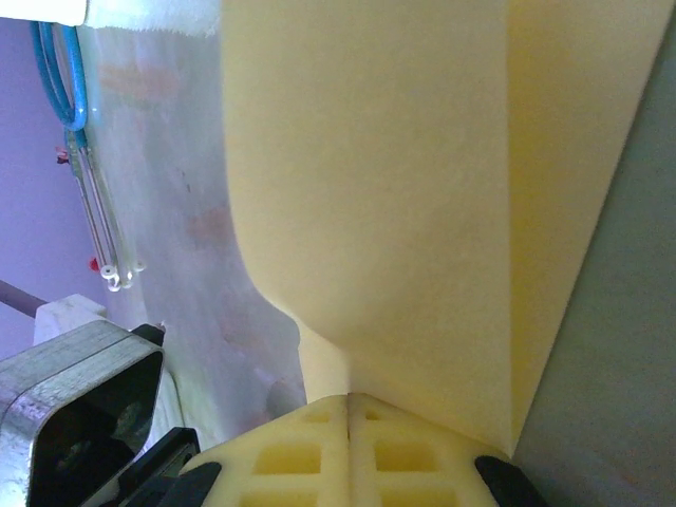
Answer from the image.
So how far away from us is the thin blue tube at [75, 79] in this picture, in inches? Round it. 12in
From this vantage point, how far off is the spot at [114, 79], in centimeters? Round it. 23cm
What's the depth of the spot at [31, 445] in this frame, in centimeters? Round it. 10cm
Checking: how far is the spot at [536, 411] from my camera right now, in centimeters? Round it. 6cm
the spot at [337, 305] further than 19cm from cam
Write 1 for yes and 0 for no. 0
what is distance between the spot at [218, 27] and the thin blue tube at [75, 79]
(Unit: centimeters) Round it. 27cm
